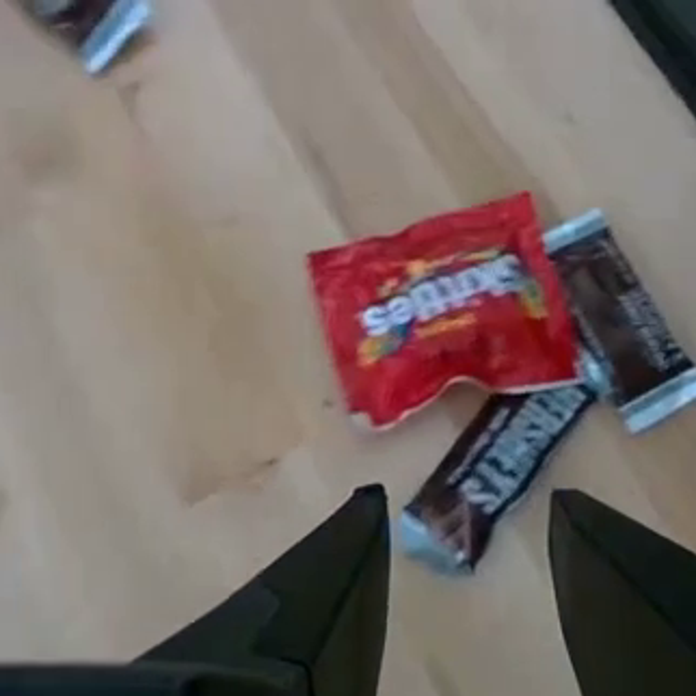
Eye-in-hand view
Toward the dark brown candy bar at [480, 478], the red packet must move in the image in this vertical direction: down.
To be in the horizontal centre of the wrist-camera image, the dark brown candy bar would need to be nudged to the left.
